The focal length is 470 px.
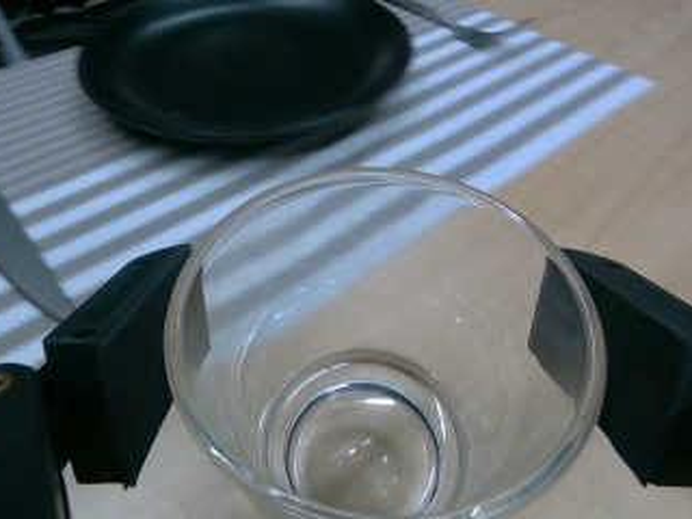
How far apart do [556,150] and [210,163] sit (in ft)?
0.657

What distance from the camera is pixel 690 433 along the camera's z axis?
0.072 metres

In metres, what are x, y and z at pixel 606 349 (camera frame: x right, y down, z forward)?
(0.045, 0.016, 0.083)

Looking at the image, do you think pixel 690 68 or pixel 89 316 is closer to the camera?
pixel 89 316

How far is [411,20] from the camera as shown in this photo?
38.4 centimetres

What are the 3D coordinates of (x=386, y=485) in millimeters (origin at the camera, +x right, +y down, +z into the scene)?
(10, 57, 119)

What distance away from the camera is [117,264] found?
213 millimetres

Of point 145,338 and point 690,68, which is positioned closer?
point 145,338

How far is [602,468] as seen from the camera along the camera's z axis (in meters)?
0.164

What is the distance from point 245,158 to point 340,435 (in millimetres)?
181

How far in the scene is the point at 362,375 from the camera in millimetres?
139

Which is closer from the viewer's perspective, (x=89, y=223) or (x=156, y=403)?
(x=156, y=403)

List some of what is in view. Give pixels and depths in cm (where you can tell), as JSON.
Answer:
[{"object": "clear empty glass", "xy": [377, 357]}, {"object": "black plate", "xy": [247, 59], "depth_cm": 32.4}, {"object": "striped grey placemat", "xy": [537, 98], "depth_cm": 31.4}]

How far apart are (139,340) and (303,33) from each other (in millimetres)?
325

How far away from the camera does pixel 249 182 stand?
0.824ft

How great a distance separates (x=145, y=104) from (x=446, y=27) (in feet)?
0.801

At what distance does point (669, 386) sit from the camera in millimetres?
71

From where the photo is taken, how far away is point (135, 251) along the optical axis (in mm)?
218
